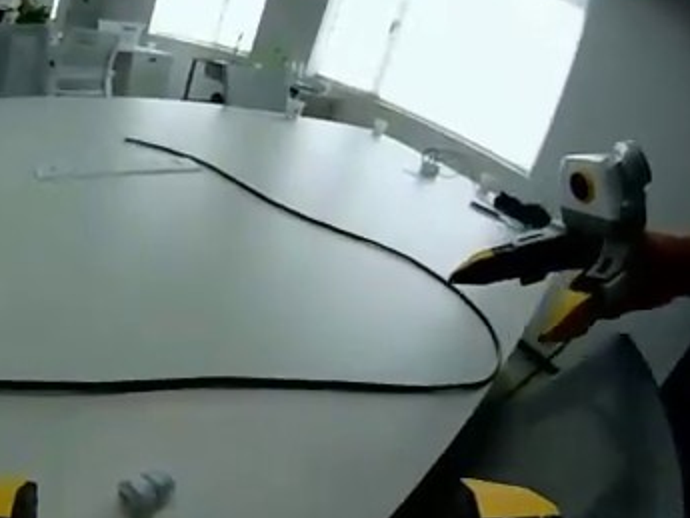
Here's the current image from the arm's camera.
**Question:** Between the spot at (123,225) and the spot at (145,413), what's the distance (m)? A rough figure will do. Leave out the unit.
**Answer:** 0.28

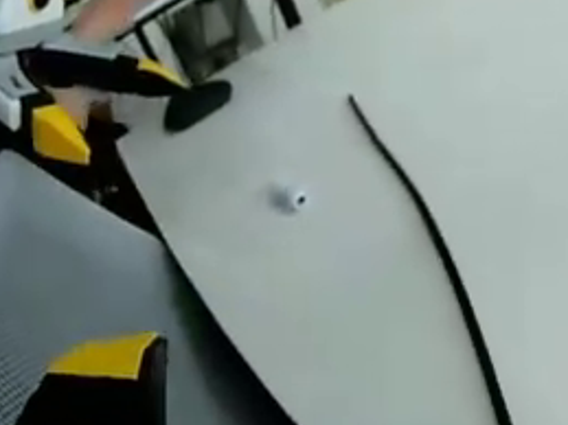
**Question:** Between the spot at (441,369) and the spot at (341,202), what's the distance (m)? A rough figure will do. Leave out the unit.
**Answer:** 0.17

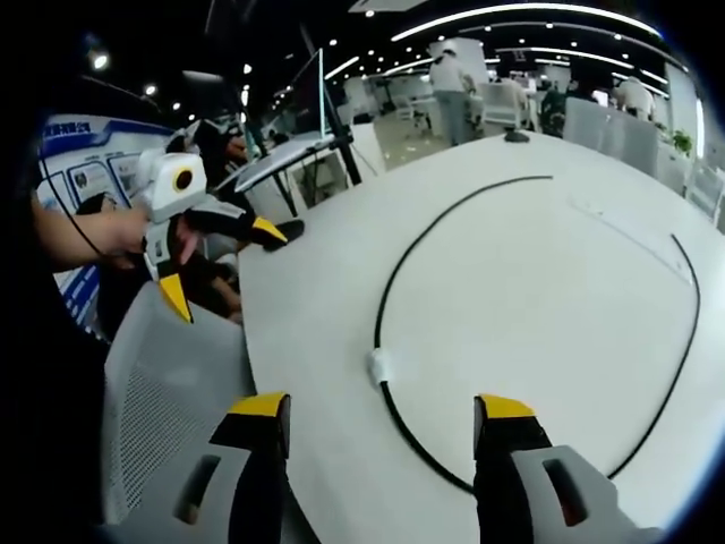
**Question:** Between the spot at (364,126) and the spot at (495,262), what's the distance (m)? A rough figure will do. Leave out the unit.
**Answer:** 1.79

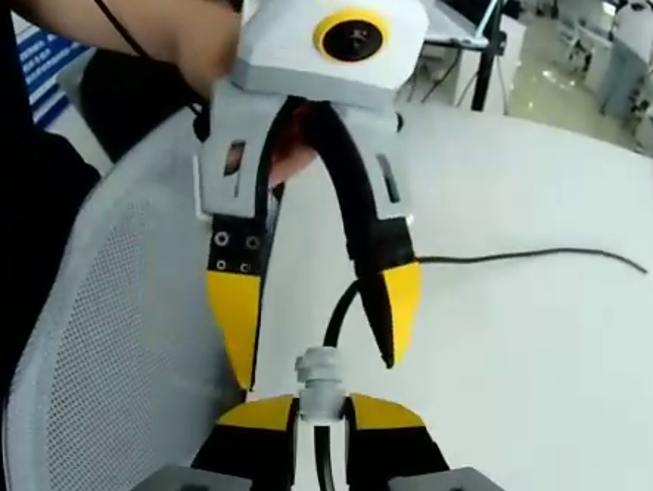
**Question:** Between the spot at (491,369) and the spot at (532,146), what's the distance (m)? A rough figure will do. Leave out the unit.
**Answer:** 0.43

